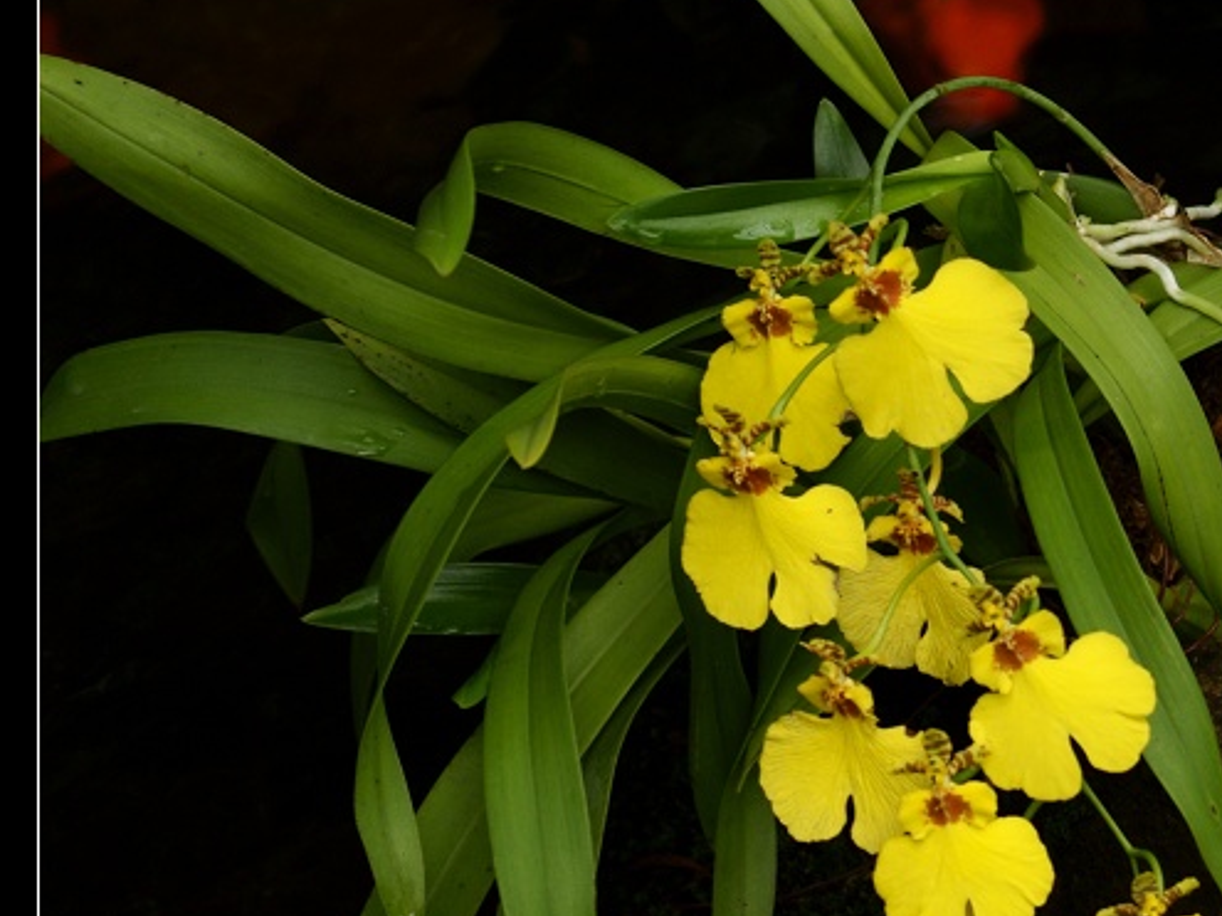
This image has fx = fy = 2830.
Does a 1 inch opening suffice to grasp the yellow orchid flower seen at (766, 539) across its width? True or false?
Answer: false
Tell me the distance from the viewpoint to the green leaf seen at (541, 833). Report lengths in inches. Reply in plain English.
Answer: Relative to the camera, the green leaf seen at (541, 833) sits at a depth of 28.8 inches.
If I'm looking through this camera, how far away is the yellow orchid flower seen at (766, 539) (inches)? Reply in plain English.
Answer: The estimated depth of the yellow orchid flower seen at (766, 539) from the camera is 25.7 inches.
